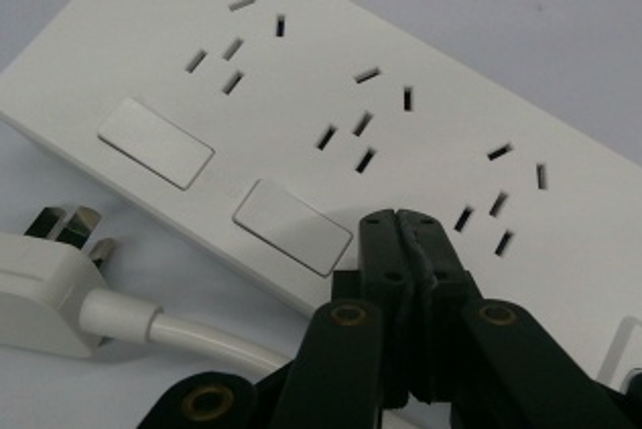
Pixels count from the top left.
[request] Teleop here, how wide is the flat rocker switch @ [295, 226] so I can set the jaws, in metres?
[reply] 0.014 metres
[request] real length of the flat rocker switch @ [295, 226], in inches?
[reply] 1.1 inches
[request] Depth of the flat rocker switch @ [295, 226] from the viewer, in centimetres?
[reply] 11.5 centimetres
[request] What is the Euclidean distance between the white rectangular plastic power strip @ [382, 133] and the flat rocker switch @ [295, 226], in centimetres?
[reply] 3.6 centimetres
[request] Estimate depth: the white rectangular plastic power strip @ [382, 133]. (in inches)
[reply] 4.8 inches
